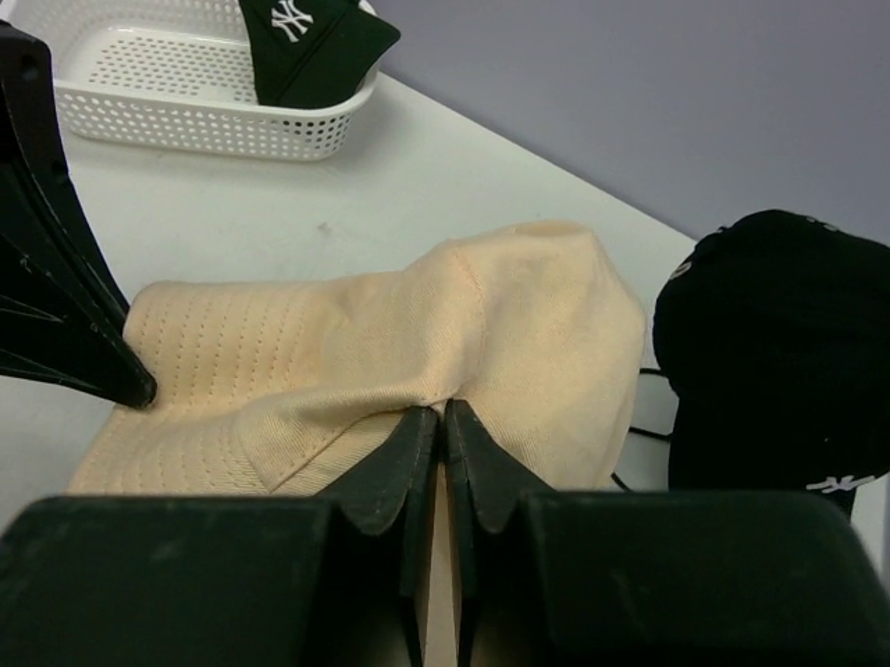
Swiping the tan hat at (255, 424) toward the gripper: right or left, from the camera's view?
Right
At a constant speed, which of the tan hat at (255, 424) or the black cap at (771, 334) would the camera reach sooner if heading straight for it?
The tan hat
Starting your eye at the black cap at (771, 334) in the image and moving it to the tan hat at (255, 424), does your gaze move left or right?
Left
Suppose a grasp at the current spot misses the black cap at (771, 334). Seen from the camera, which side of the black cap at (771, 334) did the empty grasp land on, right or left?
Left
